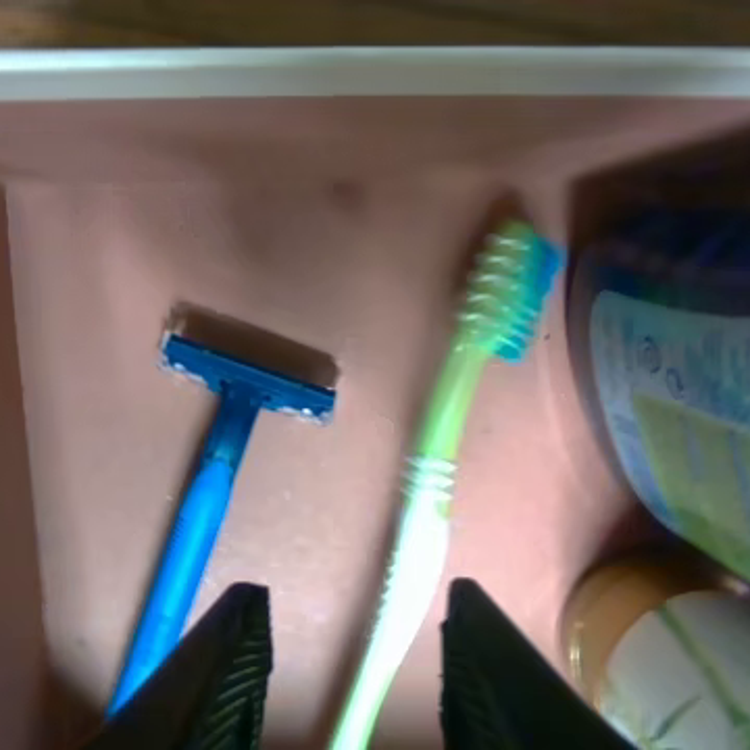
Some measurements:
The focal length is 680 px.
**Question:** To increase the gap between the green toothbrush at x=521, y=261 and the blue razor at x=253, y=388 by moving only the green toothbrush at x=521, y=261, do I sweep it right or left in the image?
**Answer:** Right.

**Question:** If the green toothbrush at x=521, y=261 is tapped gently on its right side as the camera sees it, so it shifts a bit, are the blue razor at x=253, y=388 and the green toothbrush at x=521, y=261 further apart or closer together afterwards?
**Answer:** Closer together.

